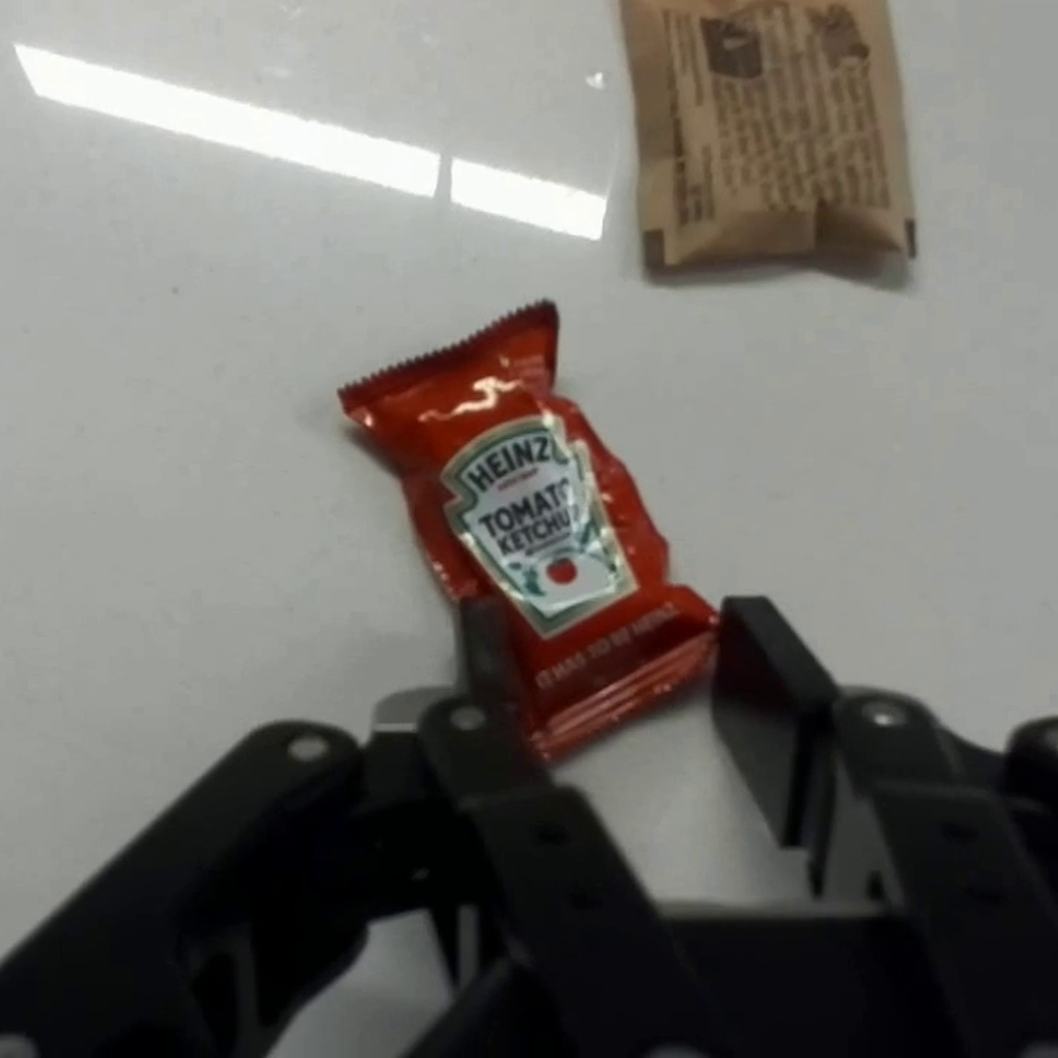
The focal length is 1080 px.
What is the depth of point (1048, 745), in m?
0.120
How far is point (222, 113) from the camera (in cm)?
19.9
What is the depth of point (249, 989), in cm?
10.9
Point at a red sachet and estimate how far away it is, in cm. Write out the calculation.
Position in the image: (535, 526)
Edges: (445, 348), (635, 715)
Size in pixels = sqrt((635 - 445)^2 + (715 - 348)^2) = 413 px
Actual size ≈ 6.7 cm
Depth = focal length * actual size / size in pixels = 1080 * 6.7 / 413 = 17.5 cm
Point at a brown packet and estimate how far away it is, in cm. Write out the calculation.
Position in the image: (763, 75)
Edges: (637, 135), (904, 121)
Size in pixels = sqrt((904 - 637)^2 + (135 - 121)^2) = 267 px
Actual size ≈ 4.7 cm
Depth = focal length * actual size / size in pixels = 1080 * 4.7 / 267 = 19.0 cm
